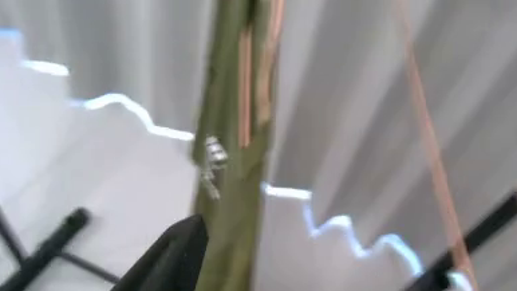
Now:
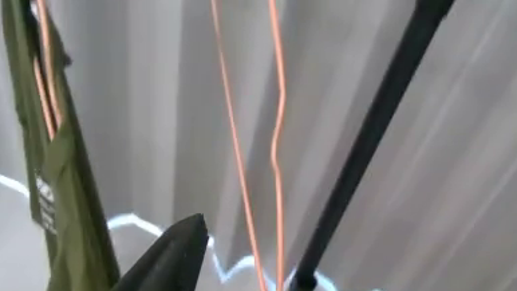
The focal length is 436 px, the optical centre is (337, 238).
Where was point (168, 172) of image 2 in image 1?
[283, 121]
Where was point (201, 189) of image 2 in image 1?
[311, 143]
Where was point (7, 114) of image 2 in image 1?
[144, 42]
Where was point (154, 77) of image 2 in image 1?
[292, 25]
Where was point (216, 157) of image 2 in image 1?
[333, 115]
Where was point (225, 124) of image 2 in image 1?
[351, 83]
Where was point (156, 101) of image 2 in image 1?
[287, 50]
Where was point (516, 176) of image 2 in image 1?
out of view
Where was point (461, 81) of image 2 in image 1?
out of view
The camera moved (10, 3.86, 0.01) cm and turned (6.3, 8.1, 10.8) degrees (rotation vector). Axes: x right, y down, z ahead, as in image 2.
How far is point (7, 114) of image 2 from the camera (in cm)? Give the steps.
Same point in image 1: (144, 42)
Lens distortion: too large to triangulate
Depth by eye ≈ 111.3 cm
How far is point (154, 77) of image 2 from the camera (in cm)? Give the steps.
Same point in image 1: (292, 25)
Lens distortion: small
Corrected for the turn = (292, 25) rotated by (-6.3, -8.1, -10.8) degrees = (198, 93)
Disparity in x = 198 − 154 = 44 px
Pixels from centre = 198 − 337 = -139 px
Depth = (focal length × move right − pixels from centre × move ahead) ÷ disparity = (436 × 10 − (-139) × 0.01) ÷ 44 = (4360 − (-1.39)) ÷ 44 = 4361.39 ÷ 44 = 99.1 cm
